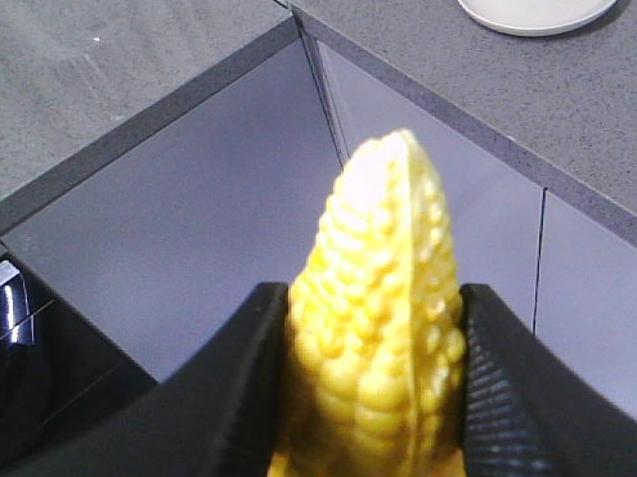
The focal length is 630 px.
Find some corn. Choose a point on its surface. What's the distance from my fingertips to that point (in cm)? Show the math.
Where the fingertips would meet: pixel (377, 330), depth ≈ 12.0 cm
Corn: pixel (373, 368), depth ≈ 9.9 cm
Ahead = object depth − fingertip depth = 9.9 − 12.0 = -2.1 cm
Right of the fingertips ≈ -0.1 cm
Down from the fingertips ≈ 0.1 cm
Straight-line distance = √(ahead² + right² + down²) = √((-2.1)² + (-0.1)² + 0.1²) = 2.1 cm
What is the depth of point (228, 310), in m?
1.106
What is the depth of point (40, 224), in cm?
75.1
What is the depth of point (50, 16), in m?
0.911
